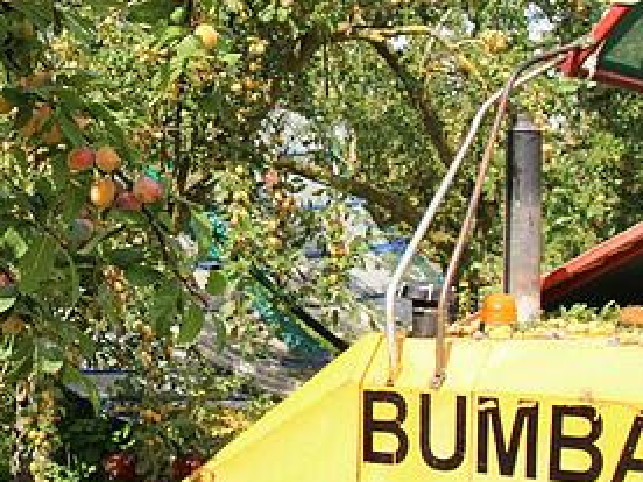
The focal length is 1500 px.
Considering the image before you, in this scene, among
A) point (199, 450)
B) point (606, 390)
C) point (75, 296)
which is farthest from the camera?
point (199, 450)

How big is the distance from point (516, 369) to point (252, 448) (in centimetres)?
81

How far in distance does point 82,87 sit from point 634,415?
163 centimetres

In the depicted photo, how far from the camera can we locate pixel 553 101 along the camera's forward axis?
23.1 ft

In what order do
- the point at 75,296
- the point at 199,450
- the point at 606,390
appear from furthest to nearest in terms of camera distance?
the point at 199,450 → the point at 606,390 → the point at 75,296

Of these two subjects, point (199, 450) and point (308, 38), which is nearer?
point (199, 450)

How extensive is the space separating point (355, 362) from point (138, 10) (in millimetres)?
1461

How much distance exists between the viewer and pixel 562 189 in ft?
24.6

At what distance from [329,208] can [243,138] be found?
509 mm

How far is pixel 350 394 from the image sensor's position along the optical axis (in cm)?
413

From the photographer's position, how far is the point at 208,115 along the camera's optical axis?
19.5 feet

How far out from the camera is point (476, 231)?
7961 millimetres

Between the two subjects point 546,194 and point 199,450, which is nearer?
point 199,450

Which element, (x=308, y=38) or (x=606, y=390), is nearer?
(x=606, y=390)

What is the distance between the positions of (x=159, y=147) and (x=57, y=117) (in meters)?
3.28

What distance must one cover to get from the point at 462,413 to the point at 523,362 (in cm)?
21

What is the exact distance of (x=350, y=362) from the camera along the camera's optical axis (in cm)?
418

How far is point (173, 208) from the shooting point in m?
3.83

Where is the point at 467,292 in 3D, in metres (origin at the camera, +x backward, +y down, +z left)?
(-7.24, 0.24, -0.69)

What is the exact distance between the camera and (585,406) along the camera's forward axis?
381 centimetres

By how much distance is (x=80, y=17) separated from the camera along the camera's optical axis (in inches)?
112

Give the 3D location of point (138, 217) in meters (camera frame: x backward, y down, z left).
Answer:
(-3.13, -0.05, 0.38)

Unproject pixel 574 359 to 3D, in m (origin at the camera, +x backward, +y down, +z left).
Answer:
(-3.92, 0.30, -0.64)
